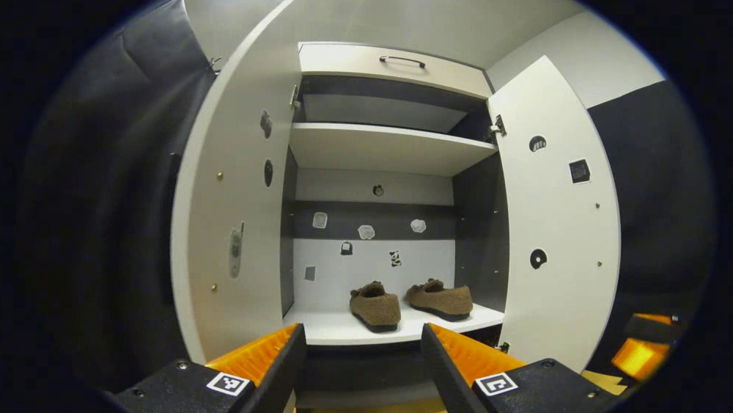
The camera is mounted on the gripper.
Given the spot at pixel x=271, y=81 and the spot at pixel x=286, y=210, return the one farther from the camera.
The spot at pixel x=286, y=210 is the more distant one.
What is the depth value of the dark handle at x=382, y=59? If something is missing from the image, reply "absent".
Around 472 mm.
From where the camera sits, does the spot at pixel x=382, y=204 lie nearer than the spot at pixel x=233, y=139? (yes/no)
no
